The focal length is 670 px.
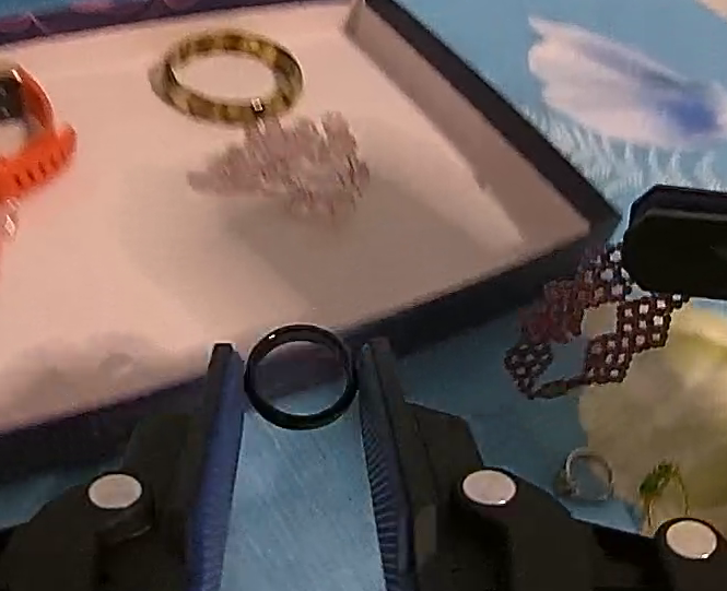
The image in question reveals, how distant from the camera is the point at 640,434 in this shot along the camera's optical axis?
20.9 cm

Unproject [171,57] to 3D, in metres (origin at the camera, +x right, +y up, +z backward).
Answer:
(-0.082, 0.102, -0.268)

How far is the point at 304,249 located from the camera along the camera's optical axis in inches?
8.98

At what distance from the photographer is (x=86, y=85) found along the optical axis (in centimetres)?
25.7

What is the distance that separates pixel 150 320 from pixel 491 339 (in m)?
0.110

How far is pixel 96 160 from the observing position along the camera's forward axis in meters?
0.232

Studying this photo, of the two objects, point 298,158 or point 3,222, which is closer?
point 3,222

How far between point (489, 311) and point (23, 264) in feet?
0.497

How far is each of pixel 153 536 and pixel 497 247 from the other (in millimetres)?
194

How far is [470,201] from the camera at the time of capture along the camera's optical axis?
0.264 m

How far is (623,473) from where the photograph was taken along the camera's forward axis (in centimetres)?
19.9

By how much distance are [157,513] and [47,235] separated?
6.09 inches

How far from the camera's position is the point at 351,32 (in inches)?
12.89

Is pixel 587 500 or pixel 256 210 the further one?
pixel 256 210

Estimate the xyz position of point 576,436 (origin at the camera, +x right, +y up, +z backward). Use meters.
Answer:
(0.068, -0.046, -0.205)

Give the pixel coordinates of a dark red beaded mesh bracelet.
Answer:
(576, 334)

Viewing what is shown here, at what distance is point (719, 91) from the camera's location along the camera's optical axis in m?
0.373

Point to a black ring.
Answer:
(297, 418)

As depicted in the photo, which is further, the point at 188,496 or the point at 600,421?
the point at 600,421
